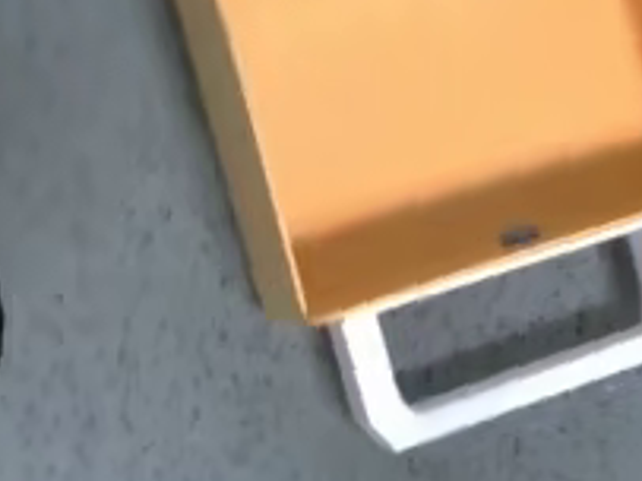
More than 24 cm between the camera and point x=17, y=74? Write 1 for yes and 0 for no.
1
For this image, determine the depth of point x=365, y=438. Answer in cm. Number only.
39.5
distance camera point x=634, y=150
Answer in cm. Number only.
43.3
